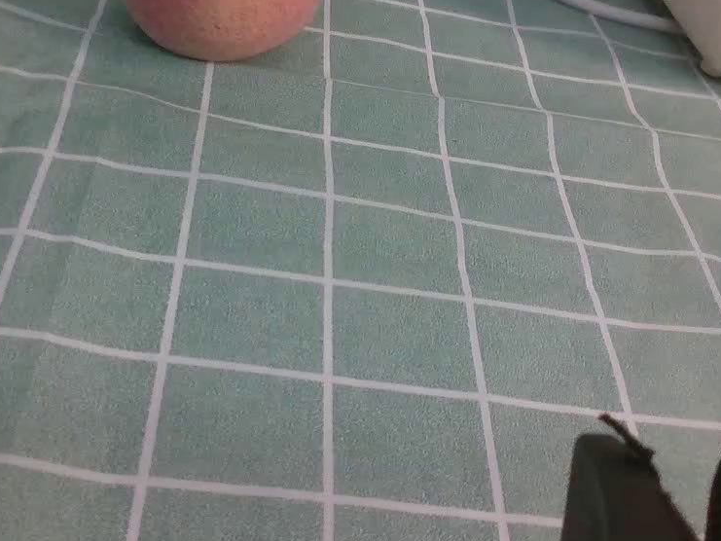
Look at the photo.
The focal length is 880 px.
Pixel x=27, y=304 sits 23.6 centimeters from the camera.
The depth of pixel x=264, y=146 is 31.7 centimeters.
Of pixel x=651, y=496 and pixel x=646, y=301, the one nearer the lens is pixel x=651, y=496.
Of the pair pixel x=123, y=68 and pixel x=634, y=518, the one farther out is pixel x=123, y=68.
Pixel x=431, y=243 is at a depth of 31.0 centimeters.
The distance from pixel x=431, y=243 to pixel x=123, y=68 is 13.0 centimeters.
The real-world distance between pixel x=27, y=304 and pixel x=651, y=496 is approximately 18.4 centimeters.
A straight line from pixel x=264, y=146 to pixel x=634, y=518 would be 24.2 centimeters long.
